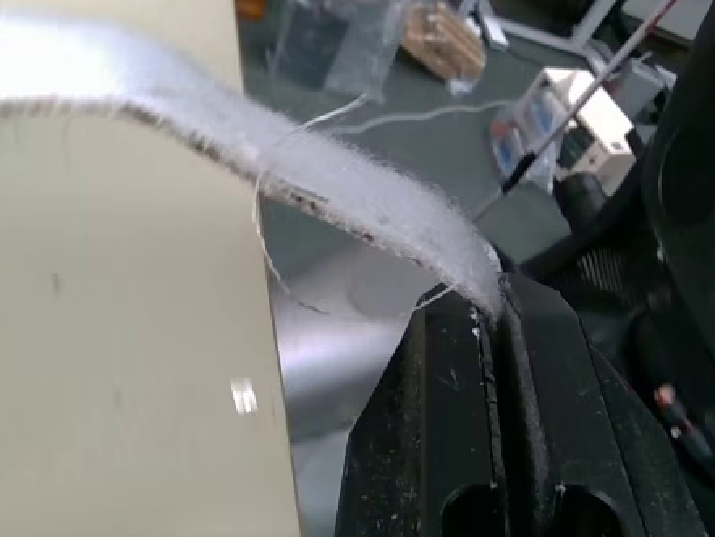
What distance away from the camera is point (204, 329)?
0.140 m

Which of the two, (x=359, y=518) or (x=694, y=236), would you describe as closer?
(x=359, y=518)

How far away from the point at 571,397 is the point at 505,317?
0.056 ft

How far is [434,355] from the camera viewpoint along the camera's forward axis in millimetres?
72

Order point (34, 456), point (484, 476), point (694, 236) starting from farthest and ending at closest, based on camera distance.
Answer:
point (694, 236) > point (34, 456) > point (484, 476)

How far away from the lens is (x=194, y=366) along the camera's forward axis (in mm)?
135

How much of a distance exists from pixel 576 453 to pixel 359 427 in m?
0.022

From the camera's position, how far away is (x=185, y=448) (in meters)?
0.124

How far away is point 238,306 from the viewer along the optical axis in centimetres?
14.6

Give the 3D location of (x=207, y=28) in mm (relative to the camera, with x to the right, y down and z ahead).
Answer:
(-48, -78, 210)

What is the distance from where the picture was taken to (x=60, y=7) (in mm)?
191

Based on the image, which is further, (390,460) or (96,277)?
(96,277)

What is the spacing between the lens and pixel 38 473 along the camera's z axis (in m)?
0.113

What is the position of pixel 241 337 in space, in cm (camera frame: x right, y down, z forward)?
(-2.5, 1.5, 14.2)

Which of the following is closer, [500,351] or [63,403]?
[500,351]

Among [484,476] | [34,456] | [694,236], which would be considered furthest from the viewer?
[694,236]

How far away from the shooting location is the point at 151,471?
119 millimetres

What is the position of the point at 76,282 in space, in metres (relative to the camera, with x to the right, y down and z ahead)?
(-0.057, 0.003, 0.137)

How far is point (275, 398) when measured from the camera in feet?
0.452

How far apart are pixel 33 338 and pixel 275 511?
57 mm

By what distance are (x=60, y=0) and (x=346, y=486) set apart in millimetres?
185

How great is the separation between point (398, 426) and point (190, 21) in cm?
18.0

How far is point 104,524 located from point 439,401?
2.85 inches
